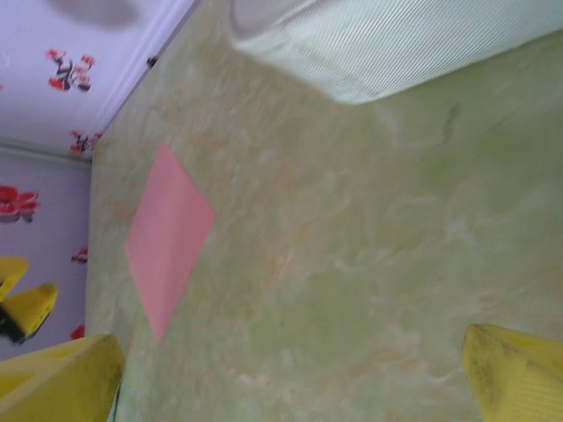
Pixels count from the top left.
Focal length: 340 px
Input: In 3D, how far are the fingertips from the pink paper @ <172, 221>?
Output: Approx. 369 millimetres
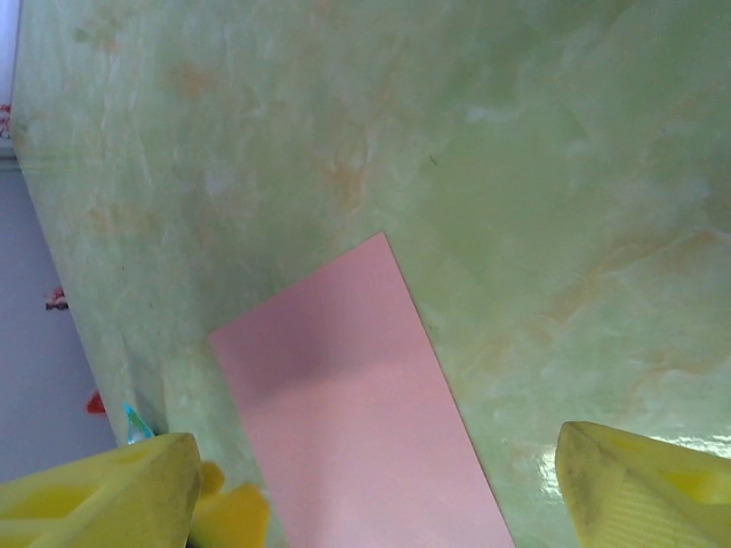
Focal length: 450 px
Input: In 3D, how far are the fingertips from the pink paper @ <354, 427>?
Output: Approx. 145 millimetres
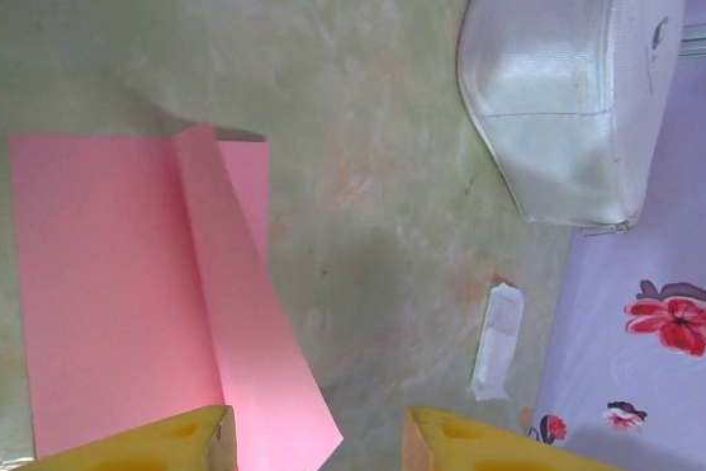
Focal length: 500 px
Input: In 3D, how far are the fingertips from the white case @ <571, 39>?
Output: Approx. 282 millimetres
